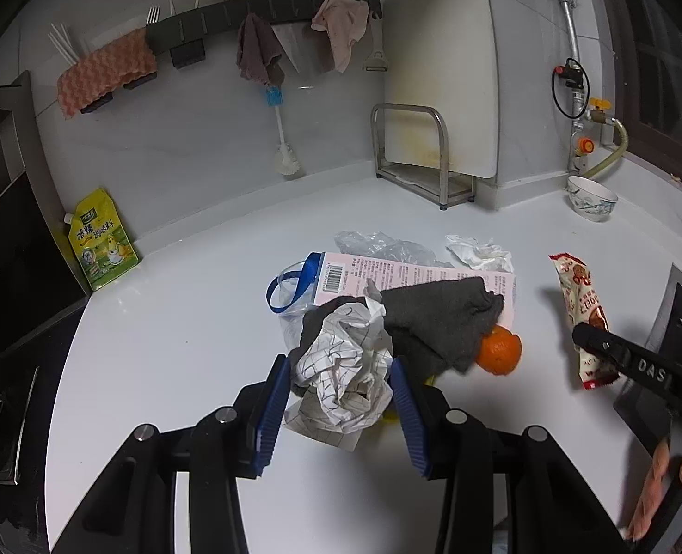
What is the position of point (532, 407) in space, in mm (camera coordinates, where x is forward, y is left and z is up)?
(169, -152, -101)

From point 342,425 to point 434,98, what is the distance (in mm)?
459

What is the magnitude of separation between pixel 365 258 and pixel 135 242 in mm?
479

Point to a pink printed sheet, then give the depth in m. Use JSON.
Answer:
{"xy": [388, 275], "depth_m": 0.252}

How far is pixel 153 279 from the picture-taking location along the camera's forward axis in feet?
1.309

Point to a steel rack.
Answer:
[415,166]

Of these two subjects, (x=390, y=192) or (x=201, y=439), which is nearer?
(x=201, y=439)

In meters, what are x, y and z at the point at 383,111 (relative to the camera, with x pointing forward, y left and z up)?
(0.496, -0.084, 0.335)

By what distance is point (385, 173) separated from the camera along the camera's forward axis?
56.6 cm

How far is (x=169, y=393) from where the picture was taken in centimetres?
22.3

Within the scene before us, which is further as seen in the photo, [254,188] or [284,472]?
[254,188]

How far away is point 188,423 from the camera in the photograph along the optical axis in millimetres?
197

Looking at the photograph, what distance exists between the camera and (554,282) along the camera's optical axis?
0.893ft

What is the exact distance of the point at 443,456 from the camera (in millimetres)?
60

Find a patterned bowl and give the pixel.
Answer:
[591, 203]

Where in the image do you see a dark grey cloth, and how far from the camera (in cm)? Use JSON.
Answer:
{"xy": [439, 319], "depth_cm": 18.7}

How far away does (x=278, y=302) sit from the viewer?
0.279 meters

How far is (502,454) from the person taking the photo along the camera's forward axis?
5.9 cm

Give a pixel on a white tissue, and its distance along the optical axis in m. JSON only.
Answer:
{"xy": [478, 254], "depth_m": 0.297}

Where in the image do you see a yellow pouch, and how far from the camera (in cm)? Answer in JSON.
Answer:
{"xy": [101, 240], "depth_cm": 40.1}

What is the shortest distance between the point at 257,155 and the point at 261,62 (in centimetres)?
19.2

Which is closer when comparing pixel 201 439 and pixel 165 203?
pixel 201 439

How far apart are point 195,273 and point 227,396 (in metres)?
0.236
